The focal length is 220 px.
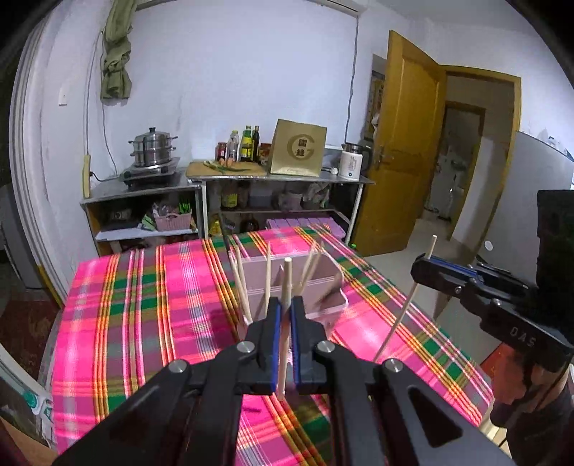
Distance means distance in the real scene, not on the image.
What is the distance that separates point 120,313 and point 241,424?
0.308m

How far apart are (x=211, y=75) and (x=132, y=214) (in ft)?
3.420

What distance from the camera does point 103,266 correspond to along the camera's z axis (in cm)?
42.3

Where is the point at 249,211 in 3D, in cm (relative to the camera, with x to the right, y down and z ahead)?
(-24.6, -24.4, 153.7)

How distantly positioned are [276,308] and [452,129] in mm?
4148

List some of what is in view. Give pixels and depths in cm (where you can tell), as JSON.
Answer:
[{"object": "single wooden chopstick", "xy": [285, 323]}, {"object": "pale pink divided bin", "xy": [323, 283], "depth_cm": 32.1}, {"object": "steel steamer pot", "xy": [153, 147], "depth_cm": 97.3}, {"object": "yellow door", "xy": [398, 143], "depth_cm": 137.6}, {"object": "pink plaid cloth", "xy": [144, 305], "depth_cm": 36.4}, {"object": "gold box", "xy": [298, 149], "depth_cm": 113.4}]

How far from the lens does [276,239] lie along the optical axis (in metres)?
0.633

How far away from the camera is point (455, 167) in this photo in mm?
2920

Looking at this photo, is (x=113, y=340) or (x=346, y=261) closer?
(x=113, y=340)

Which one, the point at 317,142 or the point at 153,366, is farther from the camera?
the point at 317,142

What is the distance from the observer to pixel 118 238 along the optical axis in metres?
1.027

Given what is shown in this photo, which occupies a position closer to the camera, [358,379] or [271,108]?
[358,379]

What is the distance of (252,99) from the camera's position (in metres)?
1.270

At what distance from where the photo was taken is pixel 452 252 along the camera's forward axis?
222.8 cm

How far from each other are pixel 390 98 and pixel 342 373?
5.540 feet

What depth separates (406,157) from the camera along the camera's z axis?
4.832 feet

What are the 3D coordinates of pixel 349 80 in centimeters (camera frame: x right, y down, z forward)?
(52.6, -133.0, 134.3)

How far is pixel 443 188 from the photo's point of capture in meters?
3.068
